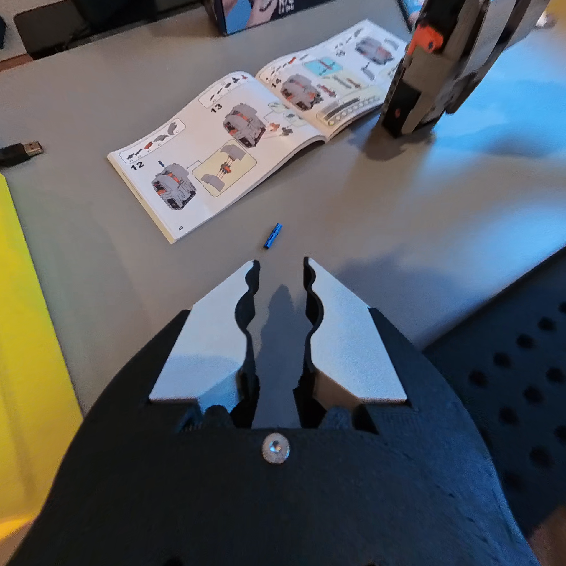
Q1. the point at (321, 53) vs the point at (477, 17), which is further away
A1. point at (321, 53)

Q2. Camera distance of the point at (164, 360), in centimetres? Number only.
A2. 7.4

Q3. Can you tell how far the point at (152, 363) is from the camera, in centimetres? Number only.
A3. 7.3

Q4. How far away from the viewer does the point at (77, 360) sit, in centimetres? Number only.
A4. 17.4

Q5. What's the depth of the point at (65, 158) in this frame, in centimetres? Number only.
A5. 23.7

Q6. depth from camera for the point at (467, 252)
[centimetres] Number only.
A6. 20.0

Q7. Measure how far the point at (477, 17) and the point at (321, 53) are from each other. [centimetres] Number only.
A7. 19.0

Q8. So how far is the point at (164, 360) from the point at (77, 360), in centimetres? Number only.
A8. 15.5

